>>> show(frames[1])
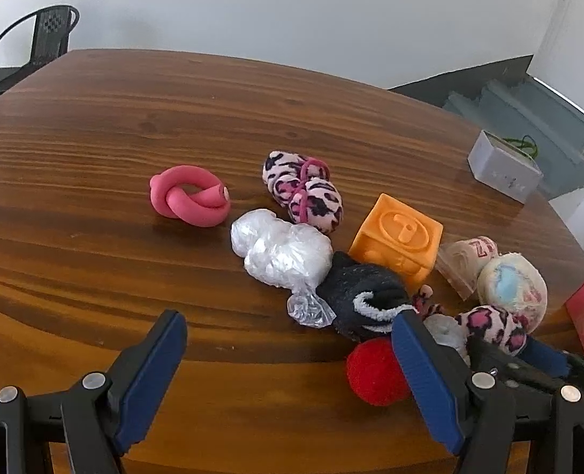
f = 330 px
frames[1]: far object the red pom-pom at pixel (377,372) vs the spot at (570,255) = the spot at (570,255)
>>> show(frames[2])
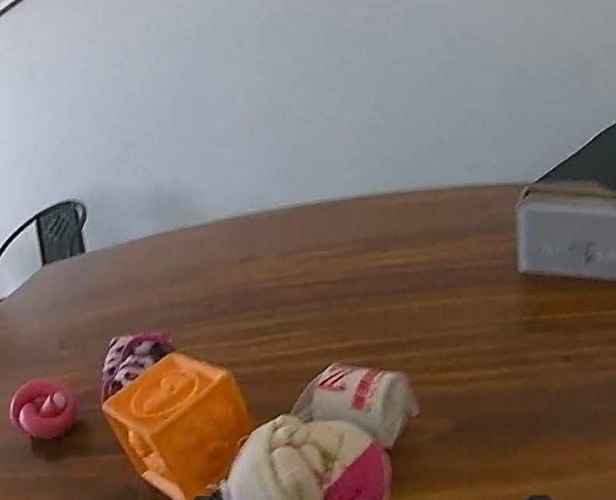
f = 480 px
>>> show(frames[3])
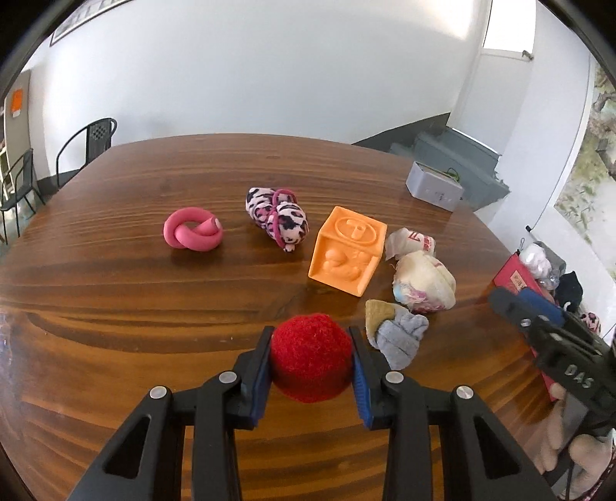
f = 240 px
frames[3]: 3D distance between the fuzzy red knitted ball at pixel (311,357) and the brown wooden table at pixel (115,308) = 7 inches
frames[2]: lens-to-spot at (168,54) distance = 73 inches
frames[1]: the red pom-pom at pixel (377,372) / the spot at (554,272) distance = 13 inches
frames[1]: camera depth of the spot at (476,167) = 17 inches
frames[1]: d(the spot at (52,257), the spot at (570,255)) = 24 inches
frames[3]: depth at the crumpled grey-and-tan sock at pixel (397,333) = 6 inches
